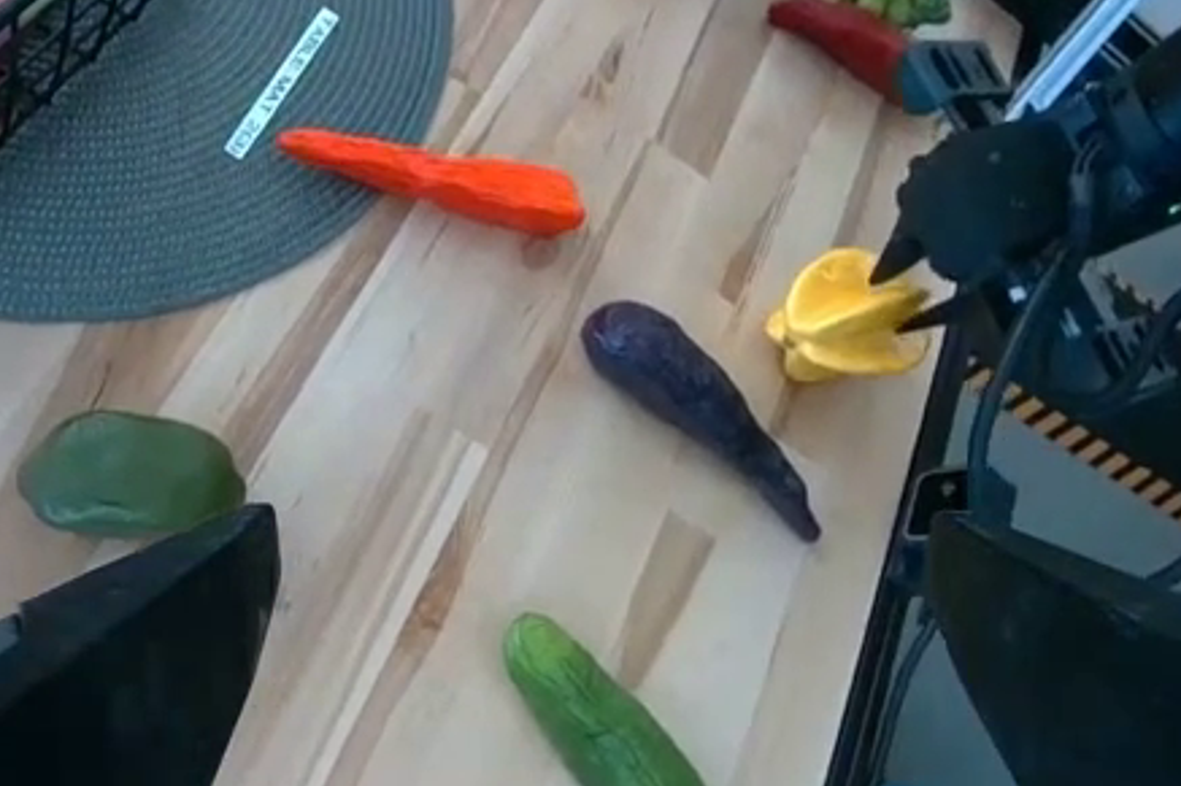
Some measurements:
Q1. To slide the yellow fruit at (839, 314) toward the centre of the photo, which side of it should I push, right or left?
A1. Right.

Q2. Suppose the green fruit at (131, 474) and the green cucumber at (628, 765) swapped positions. From the camera's view, which side of the green cucumber would the green fruit at (131, 474) sit on, right or left?
A2. Right.

Q3. Suppose the green fruit at (131, 474) leans over sideways onto the green cucumber. Which side of the green fruit at (131, 474) should be propped, left or right, camera's view?
A3. Right.

Q4. Once the picture is rotated 180 degrees, which would have the larger top-origin y pixel value, the yellow fruit at (839, 314) or the green cucumber?
A4. The yellow fruit.

Q5. After spinning the image half a turn, is the yellow fruit at (839, 314) on the left-hand side?
A5. Yes.

